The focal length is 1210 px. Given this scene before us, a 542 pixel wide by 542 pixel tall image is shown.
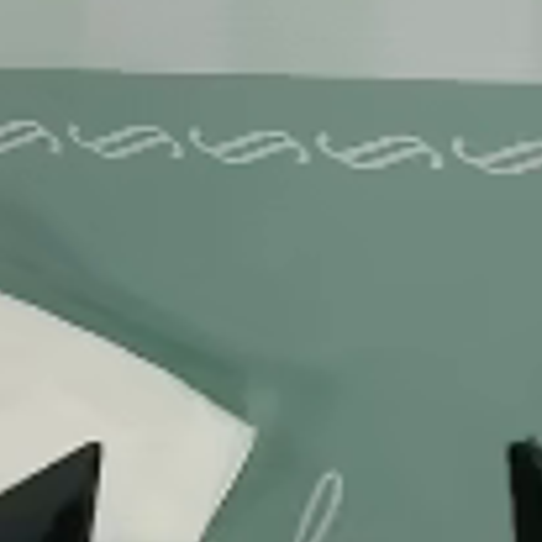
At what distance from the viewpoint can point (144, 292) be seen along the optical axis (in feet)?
1.106

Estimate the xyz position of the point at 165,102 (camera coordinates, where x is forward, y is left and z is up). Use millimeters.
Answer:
(325, 28, 46)

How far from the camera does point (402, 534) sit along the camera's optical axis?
33.0 cm

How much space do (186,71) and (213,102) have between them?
0.011 m

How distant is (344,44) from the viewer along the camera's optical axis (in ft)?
1.018

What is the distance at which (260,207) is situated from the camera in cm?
32.4

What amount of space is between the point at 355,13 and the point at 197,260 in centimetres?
8.0

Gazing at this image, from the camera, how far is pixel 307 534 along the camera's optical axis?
1.106 feet

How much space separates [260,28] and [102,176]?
0.061m

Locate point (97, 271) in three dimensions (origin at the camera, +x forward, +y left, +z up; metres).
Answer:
(0.340, 0.049, 0.000)

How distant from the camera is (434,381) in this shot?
1.049ft

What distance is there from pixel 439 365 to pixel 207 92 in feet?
0.313

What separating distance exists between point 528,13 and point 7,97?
14.4cm

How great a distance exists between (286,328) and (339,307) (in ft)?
0.052

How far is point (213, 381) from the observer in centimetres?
33.7

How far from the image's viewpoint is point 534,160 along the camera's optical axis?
303 millimetres

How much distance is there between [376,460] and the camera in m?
0.328

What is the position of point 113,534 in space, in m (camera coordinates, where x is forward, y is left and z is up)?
(0.350, 0.045, -0.076)
